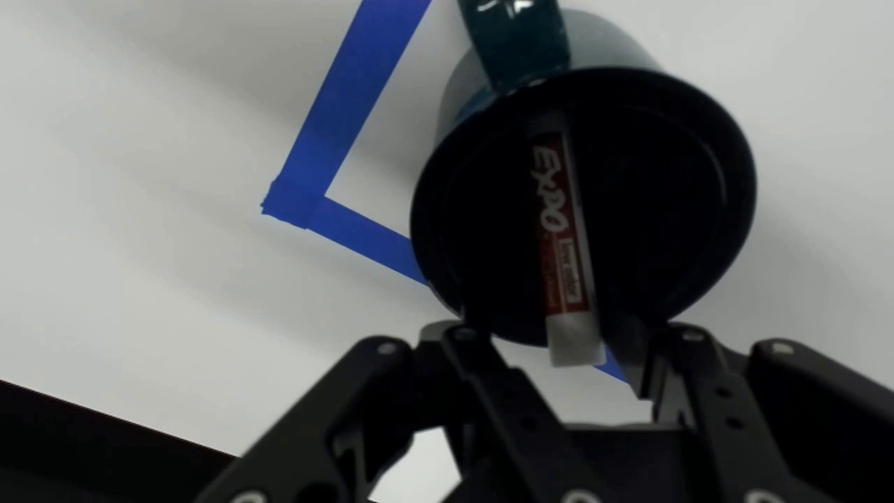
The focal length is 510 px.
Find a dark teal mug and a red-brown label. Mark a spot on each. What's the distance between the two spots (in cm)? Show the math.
Dark teal mug: at (662, 154), depth: about 17.5 cm
Red-brown label: at (557, 226), depth: about 17.6 cm
Gap in the image plane: about 4.3 cm
Depth gap = 17.6 - 17.5 = 0.1 cm
Distance = sqrt(gap in the image plane^2 + depth gap^2) = sqrt(4.3^2 + 0.1^2) = 4.3 cm
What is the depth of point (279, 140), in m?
0.242
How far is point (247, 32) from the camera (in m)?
0.213
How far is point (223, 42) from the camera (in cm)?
21.6
